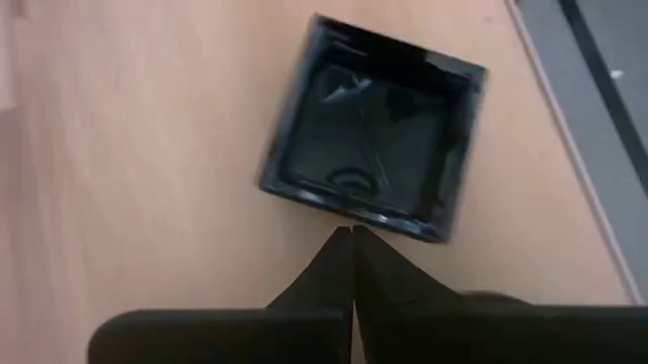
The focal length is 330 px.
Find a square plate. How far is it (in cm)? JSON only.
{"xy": [375, 142], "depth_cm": 11.3}
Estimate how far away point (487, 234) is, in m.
0.13
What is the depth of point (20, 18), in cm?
18.1
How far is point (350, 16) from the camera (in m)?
0.14
